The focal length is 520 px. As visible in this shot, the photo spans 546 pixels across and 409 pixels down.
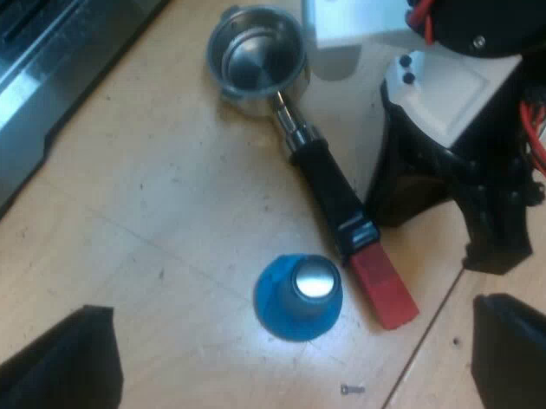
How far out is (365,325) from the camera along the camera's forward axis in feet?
1.011

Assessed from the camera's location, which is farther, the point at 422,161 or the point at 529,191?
the point at 422,161

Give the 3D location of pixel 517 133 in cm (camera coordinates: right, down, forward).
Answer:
(9.8, -2.9, 21.1)

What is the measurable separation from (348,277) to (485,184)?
0.120 m

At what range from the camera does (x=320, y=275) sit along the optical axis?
245 mm

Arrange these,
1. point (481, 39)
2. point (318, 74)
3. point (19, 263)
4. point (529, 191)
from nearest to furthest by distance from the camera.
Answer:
point (481, 39)
point (529, 191)
point (19, 263)
point (318, 74)

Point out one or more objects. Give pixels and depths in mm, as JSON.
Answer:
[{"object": "espresso machine", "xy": [38, 74], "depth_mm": 283}, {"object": "wooden table", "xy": [151, 223], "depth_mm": 317}, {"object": "blue tamper", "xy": [298, 295], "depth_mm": 243}, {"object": "portafilter", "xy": [328, 183], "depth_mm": 304}]

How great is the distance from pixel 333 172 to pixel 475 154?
10.2 cm

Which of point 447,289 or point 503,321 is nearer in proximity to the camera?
point 503,321

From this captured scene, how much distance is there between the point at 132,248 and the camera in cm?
31.2

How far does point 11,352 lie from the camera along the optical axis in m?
0.291

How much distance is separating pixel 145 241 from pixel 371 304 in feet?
0.457

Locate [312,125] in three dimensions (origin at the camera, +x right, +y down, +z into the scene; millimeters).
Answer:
(26, -52, 342)

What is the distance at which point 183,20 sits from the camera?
14.12 inches

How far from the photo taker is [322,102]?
13.70 inches

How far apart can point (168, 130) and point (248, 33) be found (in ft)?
0.256

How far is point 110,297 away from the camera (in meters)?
0.303

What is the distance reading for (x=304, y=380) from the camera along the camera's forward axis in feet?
0.974
